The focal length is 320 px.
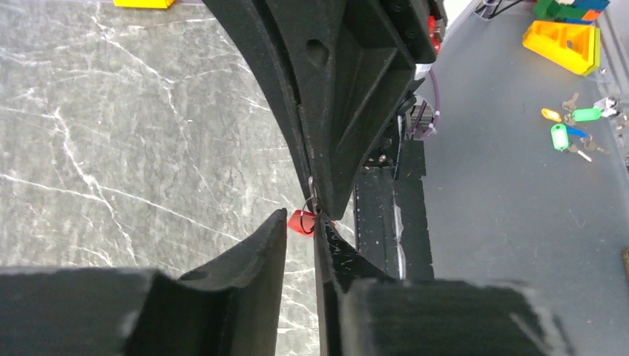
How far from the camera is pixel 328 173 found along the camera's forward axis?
0.135 metres

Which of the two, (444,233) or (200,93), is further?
(200,93)

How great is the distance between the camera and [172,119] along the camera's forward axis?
0.559 m

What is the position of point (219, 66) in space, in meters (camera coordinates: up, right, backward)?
(0.213, -0.176, -0.599)

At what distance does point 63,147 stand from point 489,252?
2.391 ft

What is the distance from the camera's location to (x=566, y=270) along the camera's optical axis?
0.519 meters

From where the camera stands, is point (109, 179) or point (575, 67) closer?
point (109, 179)

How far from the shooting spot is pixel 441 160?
22.14 inches

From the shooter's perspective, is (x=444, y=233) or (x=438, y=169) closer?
(x=444, y=233)

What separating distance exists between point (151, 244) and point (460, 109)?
584 millimetres

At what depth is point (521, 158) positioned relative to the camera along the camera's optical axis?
574 mm

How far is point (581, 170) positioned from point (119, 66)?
868mm

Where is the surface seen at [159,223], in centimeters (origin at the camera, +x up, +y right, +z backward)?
(-6.9, -24.2, -50.2)

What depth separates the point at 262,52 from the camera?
114mm

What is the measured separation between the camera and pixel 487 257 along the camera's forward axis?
1.692ft

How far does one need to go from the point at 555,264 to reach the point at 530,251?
43mm

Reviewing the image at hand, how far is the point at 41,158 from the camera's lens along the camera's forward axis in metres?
0.524

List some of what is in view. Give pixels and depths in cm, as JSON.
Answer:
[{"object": "tag", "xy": [300, 221], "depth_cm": 16.7}]
